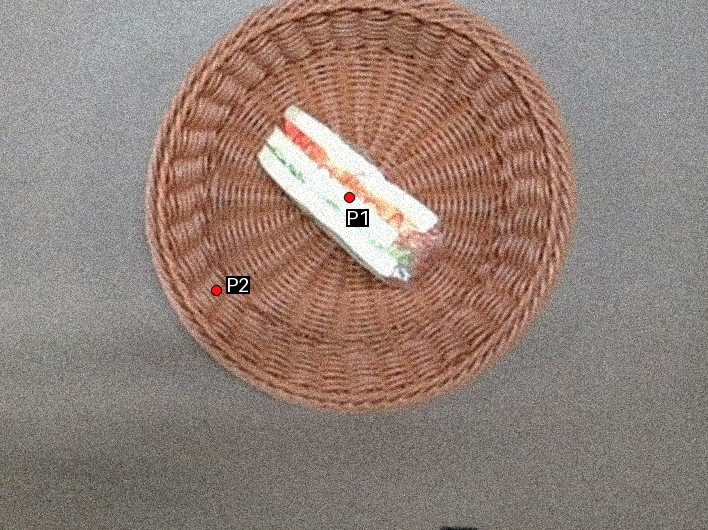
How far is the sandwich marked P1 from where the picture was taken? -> 53.3 cm.
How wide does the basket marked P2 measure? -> 29.0 cm.
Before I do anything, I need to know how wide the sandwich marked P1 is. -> 5.1 cm.
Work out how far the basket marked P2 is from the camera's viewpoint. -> 60.6 cm.
